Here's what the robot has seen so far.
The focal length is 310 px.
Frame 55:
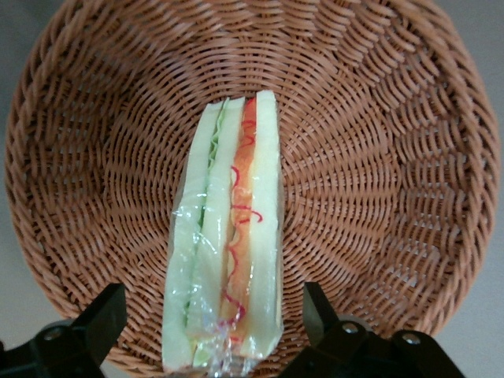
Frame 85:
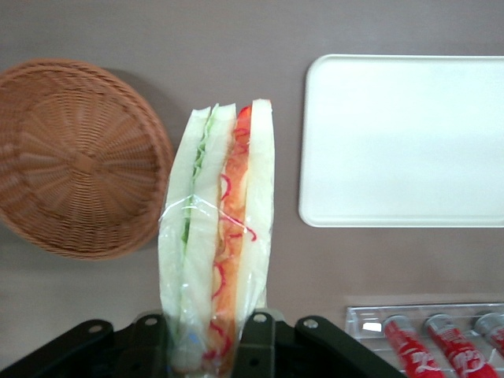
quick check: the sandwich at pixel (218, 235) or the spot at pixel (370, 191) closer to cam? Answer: the sandwich at pixel (218, 235)
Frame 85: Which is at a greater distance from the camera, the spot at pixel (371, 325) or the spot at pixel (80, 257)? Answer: the spot at pixel (371, 325)
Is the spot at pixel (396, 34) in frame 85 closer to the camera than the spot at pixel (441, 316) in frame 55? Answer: no
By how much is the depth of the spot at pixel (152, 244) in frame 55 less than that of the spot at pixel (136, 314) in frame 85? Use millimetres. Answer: 347 millimeters
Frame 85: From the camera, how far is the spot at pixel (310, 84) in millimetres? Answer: ~447 millimeters
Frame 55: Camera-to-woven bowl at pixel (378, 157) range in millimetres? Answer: ~209 millimeters
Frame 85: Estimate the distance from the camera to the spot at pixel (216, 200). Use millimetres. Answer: ~149 millimeters
